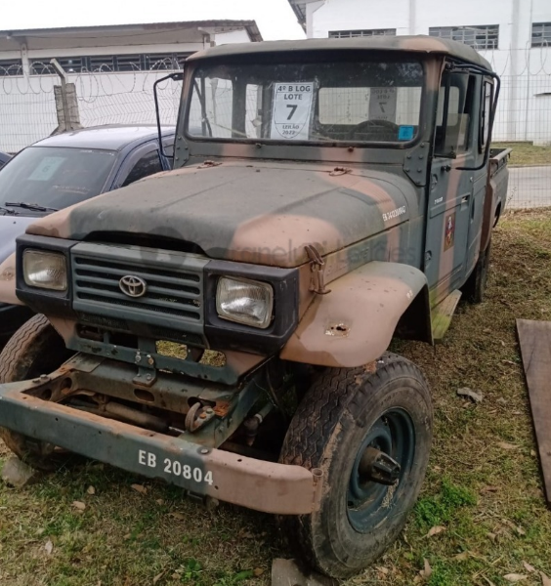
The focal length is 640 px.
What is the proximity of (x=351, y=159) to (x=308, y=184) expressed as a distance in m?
0.46

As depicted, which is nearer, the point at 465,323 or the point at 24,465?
the point at 24,465

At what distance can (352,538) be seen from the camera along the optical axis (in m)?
2.64

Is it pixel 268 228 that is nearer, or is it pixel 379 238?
pixel 268 228

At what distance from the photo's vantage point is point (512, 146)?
18.0 meters

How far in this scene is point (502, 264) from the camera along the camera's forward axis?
276 inches

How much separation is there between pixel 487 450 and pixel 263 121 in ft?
7.43

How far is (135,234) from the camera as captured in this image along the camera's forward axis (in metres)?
2.63

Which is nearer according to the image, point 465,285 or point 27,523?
point 27,523

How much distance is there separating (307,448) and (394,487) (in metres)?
0.72

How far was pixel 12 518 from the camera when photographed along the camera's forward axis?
3.11m

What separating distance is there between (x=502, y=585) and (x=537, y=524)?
46 cm

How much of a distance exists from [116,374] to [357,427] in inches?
42.2

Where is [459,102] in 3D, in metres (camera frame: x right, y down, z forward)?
(1.11, -1.15, 3.88)

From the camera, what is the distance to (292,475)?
2223mm

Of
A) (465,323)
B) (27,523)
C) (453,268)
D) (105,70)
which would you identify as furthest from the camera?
(105,70)

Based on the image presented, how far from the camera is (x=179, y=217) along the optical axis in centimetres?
257

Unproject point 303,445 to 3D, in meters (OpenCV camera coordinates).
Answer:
(0.11, 0.59, 2.49)

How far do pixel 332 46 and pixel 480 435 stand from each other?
2.37m

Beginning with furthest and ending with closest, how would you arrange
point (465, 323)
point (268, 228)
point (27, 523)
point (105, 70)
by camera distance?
point (105, 70)
point (465, 323)
point (27, 523)
point (268, 228)

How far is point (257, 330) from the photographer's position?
92.7 inches

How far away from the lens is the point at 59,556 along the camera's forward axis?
285 centimetres

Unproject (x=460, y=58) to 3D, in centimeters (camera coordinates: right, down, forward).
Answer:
(103, -130, 356)
